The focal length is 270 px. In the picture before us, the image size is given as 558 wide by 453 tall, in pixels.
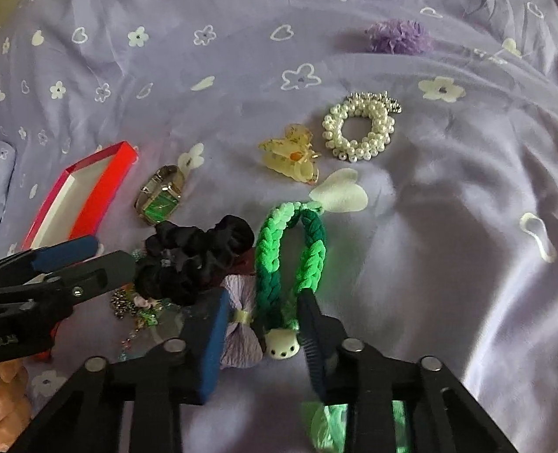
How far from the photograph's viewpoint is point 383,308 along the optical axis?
117 mm

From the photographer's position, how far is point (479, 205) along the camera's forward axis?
120 mm

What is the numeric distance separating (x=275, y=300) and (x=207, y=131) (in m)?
0.199

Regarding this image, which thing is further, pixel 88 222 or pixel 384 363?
pixel 88 222

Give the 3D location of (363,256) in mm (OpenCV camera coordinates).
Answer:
(45, 16, 137)

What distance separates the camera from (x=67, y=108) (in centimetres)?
41.6

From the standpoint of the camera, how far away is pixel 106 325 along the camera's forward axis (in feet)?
0.567

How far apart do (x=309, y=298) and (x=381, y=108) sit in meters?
0.157

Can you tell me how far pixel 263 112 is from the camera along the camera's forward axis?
240mm

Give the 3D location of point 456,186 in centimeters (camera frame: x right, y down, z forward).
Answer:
(10.7, -2.4, 13.6)

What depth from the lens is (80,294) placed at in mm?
102

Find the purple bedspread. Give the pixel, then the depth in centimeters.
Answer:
(452, 240), 11.8 centimeters

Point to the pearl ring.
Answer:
[360,127]

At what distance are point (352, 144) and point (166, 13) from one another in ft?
1.499

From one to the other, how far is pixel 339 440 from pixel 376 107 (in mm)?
211

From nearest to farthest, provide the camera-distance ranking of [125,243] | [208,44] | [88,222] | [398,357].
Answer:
[398,357], [125,243], [88,222], [208,44]

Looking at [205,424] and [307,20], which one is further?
[307,20]

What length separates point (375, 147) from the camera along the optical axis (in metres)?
0.171

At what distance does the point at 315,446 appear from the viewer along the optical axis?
0.077 meters
